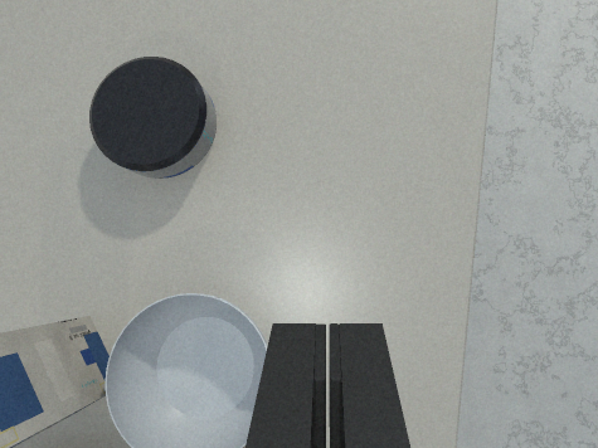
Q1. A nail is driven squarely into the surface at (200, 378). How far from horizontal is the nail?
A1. 90°.

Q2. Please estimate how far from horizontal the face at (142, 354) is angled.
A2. 53°.

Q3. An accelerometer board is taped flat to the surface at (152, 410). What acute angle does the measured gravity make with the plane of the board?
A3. 37°.

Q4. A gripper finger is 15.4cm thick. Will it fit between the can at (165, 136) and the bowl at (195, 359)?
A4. No.

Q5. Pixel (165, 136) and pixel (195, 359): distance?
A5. 15.8cm.

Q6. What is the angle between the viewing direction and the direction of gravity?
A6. 7°.

